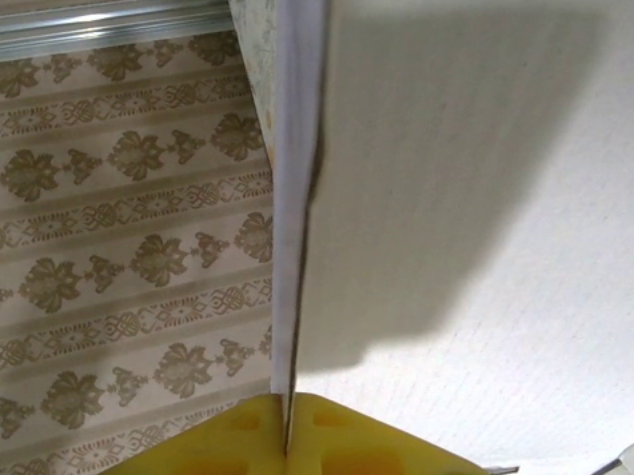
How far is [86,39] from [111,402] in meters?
0.466

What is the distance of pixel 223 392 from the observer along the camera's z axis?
65.3 cm

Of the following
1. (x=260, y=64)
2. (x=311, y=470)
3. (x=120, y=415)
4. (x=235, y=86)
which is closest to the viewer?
(x=311, y=470)

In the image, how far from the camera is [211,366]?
0.653m

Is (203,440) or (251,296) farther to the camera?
(251,296)

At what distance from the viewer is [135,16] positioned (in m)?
0.664

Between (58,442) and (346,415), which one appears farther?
(58,442)

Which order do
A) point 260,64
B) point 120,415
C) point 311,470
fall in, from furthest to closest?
1. point 120,415
2. point 260,64
3. point 311,470

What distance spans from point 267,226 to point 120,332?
23.1 cm

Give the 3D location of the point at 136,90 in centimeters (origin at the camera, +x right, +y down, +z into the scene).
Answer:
(-24.2, -19.8, 67.8)

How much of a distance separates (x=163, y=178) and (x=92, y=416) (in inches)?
12.10

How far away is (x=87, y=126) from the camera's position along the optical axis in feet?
2.148

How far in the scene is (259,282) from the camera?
2.244 feet

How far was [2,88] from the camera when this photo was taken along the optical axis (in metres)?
0.633

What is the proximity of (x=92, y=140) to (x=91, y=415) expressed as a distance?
34.3 centimetres

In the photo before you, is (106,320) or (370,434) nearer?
(370,434)

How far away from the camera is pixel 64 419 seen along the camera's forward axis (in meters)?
0.601

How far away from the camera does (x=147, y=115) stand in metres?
0.677

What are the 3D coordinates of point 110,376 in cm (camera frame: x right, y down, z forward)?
(-25.2, 17.0, 62.1)

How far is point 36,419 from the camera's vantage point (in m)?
0.593

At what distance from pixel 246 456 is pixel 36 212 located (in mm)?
652

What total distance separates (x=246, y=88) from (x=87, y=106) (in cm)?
21.4

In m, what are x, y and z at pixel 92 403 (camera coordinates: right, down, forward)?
(-0.270, 0.200, 0.611)
